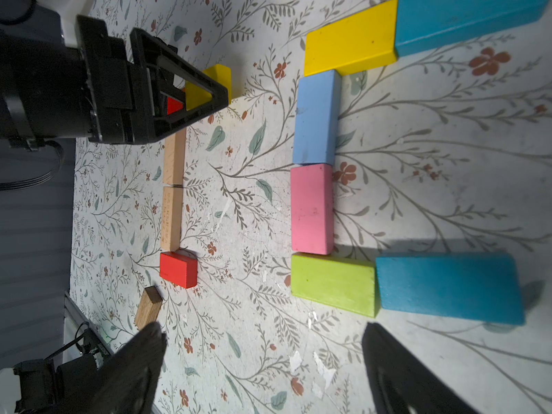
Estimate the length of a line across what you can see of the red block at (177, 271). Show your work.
True size: about 3.5 cm
Endpoints: (174, 284), (182, 255)
Apparent size = sqrt((182 - 174)^2 + (284 - 255)^2) = 30 px
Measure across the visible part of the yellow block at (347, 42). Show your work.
True size: about 5.9 cm
Endpoints: (305, 53), (395, 30)
Apparent size = sqrt((395 - 305)^2 + (53 - 30)^2) = 93 px
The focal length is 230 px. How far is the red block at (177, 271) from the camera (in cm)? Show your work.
Depth = focal length * true size / apparent size = 230 * 3.5 / 30 = 26.8 cm
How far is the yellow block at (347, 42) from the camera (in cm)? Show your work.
Depth = focal length * true size / apparent size = 230 * 5.9 / 93 = 14.6 cm
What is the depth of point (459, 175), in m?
0.13
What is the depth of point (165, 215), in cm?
29.6
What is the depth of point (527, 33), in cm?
11.6
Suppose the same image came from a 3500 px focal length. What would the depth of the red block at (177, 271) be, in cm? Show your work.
Depth = focal length * true size / apparent size = 3500 * 3.5 / 30 = 408.3 cm
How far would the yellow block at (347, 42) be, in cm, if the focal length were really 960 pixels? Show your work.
Depth = focal length * true size / apparent size = 960 * 5.9 / 93 = 60.9 cm
